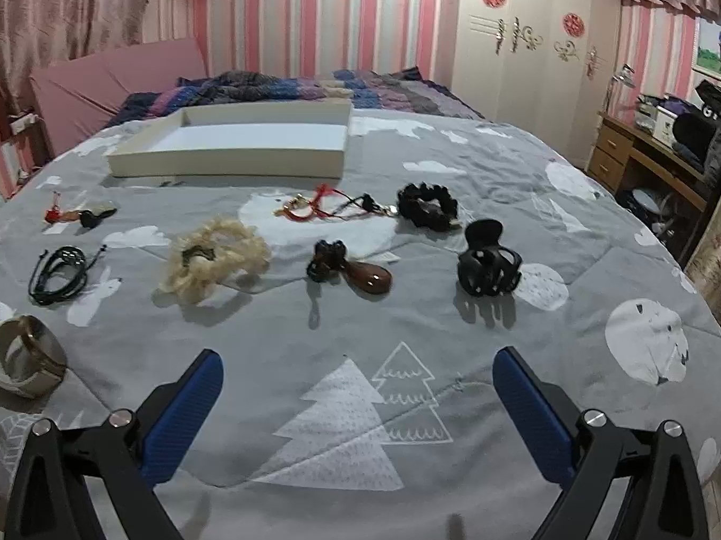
> What's the minimum gripper opening that fits around the black scrunchie? Measure in inches.
Something like 2.4 inches.
> Work out how far the black scrunchie @ (427, 208) is from the brown pendant @ (355, 272). Measure in inches.
Looks like 4.4 inches.
> Checking: how far is the empty white tray from my camera right now? Measure in inches.
Roughly 13.7 inches from the viewpoint.
> What's the camera's distance to the black scrunchie? Measure in inches.
About 11.9 inches.
> Tell me which of the white wardrobe and the brown pendant sits nearer to the lens.
Should be the brown pendant.
